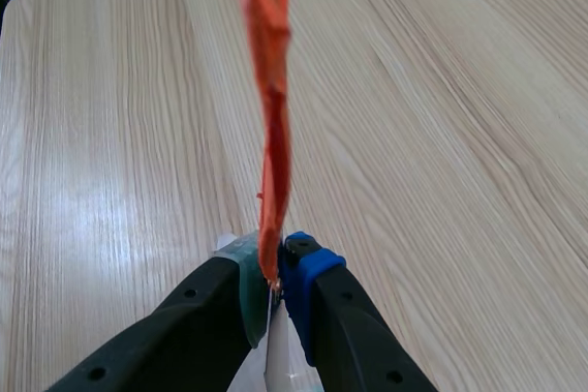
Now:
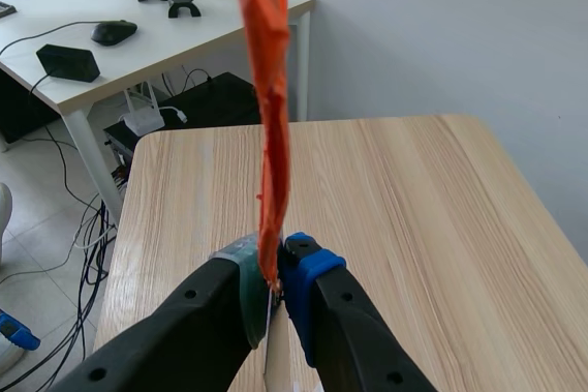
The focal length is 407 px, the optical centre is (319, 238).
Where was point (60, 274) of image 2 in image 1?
hidden
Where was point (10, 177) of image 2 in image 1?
out of view
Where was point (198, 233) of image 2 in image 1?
[98, 94]
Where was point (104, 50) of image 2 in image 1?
out of view
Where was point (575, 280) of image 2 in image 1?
out of view
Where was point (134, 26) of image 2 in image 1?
out of view
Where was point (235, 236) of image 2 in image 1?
[149, 85]
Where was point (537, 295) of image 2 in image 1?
out of view
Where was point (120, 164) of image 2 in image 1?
hidden
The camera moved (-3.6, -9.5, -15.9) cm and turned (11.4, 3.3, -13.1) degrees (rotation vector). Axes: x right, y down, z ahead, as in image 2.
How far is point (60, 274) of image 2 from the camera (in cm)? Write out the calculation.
In image 1: hidden, so can't triangulate
Estimated depth: about 132.4 cm
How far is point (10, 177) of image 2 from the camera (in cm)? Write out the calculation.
In image 1: out of view, so can't triangulate
Estimated depth: about 162.5 cm
